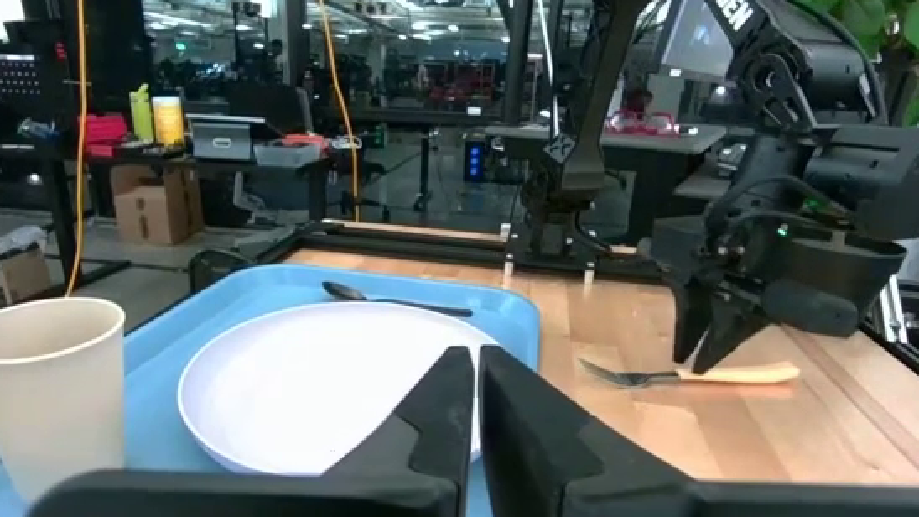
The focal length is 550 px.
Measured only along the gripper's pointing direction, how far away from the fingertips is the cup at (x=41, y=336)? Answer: around 0.195 m
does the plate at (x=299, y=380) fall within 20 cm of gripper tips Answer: no
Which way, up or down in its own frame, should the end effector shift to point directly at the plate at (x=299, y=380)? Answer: down
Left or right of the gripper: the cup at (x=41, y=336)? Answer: left
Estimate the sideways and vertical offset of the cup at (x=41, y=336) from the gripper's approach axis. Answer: 0.240 m left; 0.090 m down
